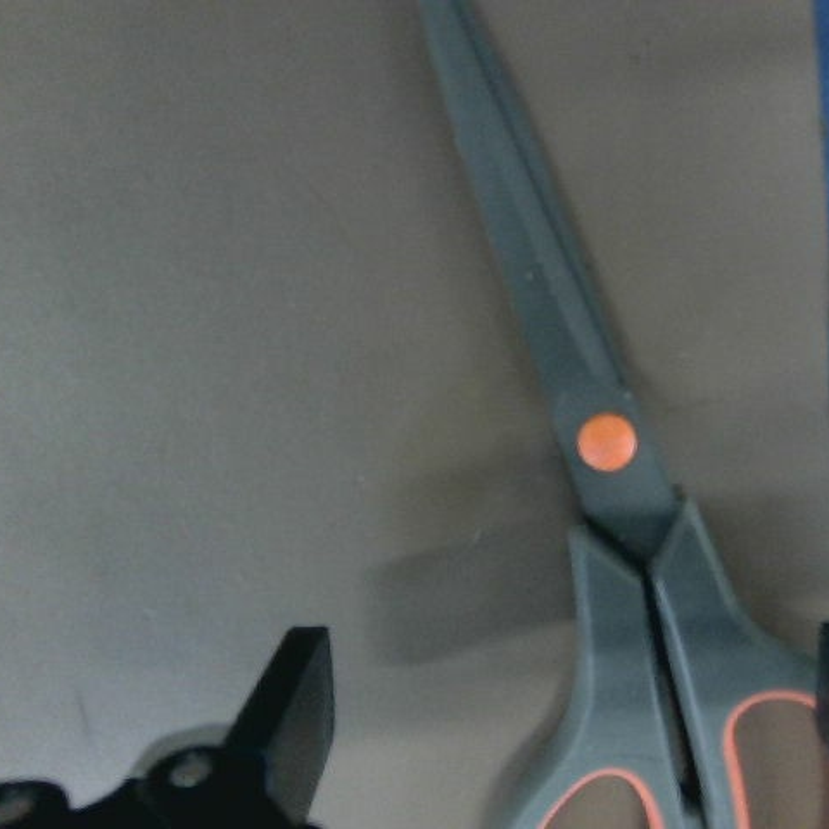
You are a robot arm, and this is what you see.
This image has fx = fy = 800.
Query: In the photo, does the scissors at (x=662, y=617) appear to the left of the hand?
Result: No.
